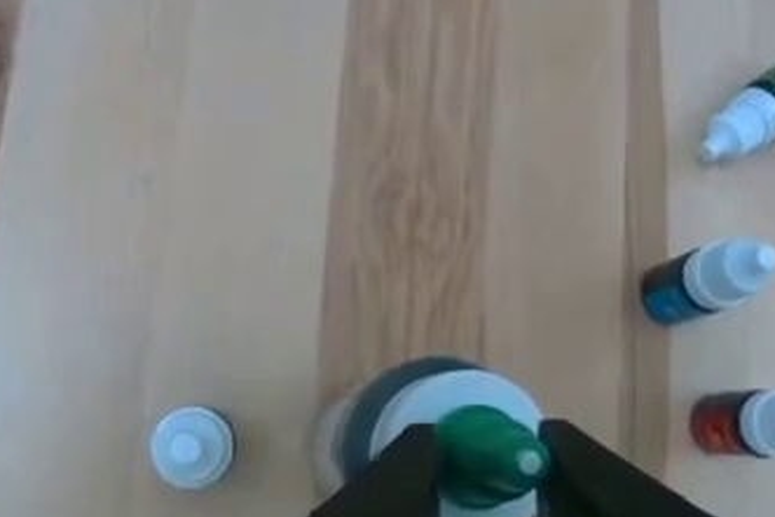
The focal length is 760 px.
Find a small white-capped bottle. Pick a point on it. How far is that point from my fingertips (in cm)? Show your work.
Where the fingertips would meet: at (494, 460), depth ~ 11.0 cm
Small white-capped bottle: at (708, 281), depth ~ 20.1 cm
Ahead = object depth - fingertip depth = 20.1 - 11.0 = 9.1 cm
Right of the fingertips ~ 6.5 cm
Down from the fingertips ~ -3.1 cm
Total distance = sqrt(ahead**2 + right**2 + down**2) = sqrt(9.1**2 + 6.5**2 + (-3.1)**2) = 11.6 cm
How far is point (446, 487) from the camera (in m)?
0.101
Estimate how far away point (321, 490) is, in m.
0.203
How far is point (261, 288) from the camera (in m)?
0.207
